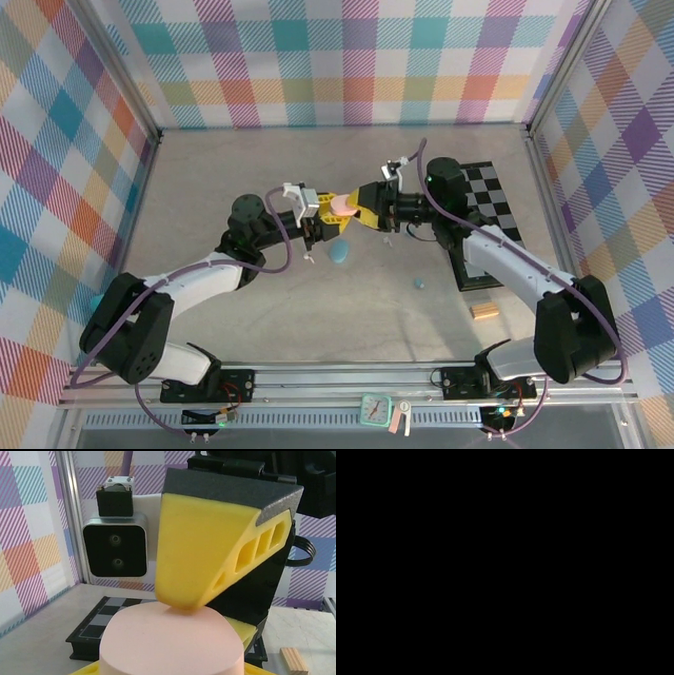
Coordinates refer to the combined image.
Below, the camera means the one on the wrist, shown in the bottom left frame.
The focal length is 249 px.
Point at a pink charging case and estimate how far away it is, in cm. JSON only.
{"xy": [168, 651], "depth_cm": 6.0}
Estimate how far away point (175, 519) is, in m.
0.081
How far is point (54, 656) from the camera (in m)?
0.479
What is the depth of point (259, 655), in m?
0.406
